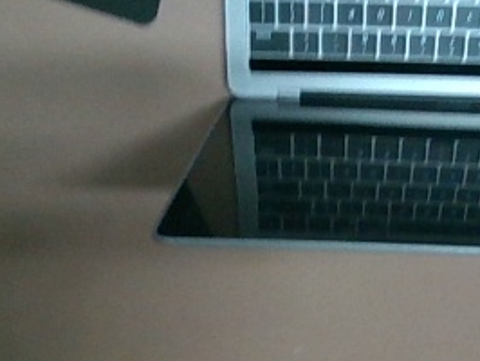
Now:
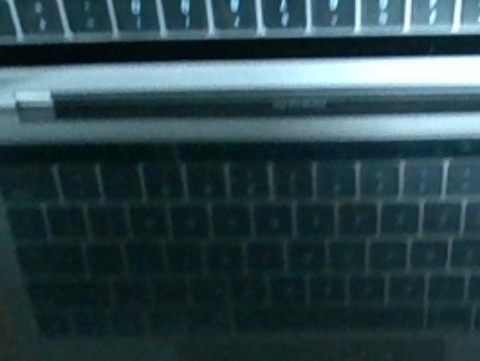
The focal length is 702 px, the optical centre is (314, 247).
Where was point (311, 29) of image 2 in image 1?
[466, 59]
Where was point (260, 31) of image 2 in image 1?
[435, 58]
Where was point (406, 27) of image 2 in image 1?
out of view
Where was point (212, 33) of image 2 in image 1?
[406, 58]
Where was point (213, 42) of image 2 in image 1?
[406, 64]
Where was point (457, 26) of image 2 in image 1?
out of view
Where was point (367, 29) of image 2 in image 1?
out of view
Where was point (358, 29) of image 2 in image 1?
out of view
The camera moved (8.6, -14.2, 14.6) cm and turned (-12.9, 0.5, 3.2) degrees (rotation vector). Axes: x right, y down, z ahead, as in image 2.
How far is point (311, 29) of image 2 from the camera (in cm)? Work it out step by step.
Same point in image 1: (466, 59)
Lens distortion: small
Corrected for the turn = (466, 59) rotated by (12.9, -0.5, -3.2) degrees = (457, -133)
Shift in y = -133 - 29 = -162 px
Pixels from centre = -133 - 247 = -380 px
Depth = (focal length × move down - pixels from centre × move ahead) / shift = (702 × (-14.2) - (-380) × 14.6) / (-162) = (-9968.4 - (-5548)) / (-162) = -4420.4 / (-162) = 27.3 cm
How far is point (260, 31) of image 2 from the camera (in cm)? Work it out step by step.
Same point in image 1: (435, 58)
Lens distortion: small
Corrected for the turn = (435, 58) rotated by (12.9, -0.5, -3.2) degrees = (423, -132)
Shift in x = 423 - 260 = 163 px
Pixels from centre = 423 - 314 = 109 px
Depth = (focal length × move right - pixels from centre × move ahead) / shift = (702 × 8.6 - 109 × 14.6) / 163 = (6037.2 - 1591.4) / 163 = 4445.8 / 163 = 27.3 cm
